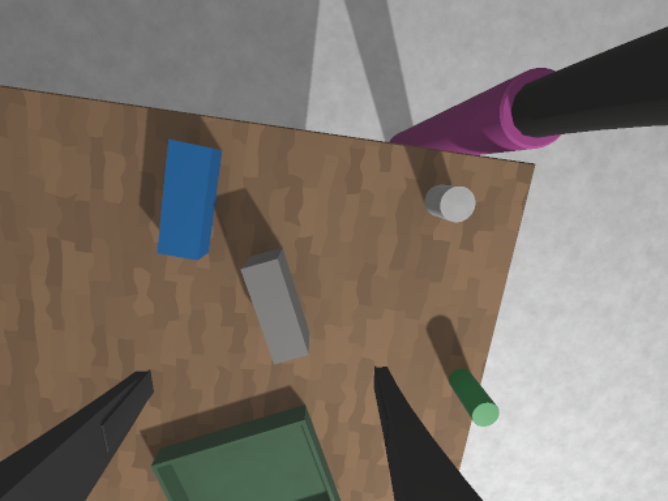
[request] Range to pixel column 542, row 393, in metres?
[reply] Roughly 1.243 metres
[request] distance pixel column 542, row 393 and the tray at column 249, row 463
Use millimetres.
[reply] Roughly 1158 millimetres
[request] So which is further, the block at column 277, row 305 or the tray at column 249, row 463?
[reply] The tray
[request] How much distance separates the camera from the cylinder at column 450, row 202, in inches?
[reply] Roughly 15.2 inches
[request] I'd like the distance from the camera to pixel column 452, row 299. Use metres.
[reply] Roughly 0.473 metres
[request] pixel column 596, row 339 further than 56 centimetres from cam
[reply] Yes
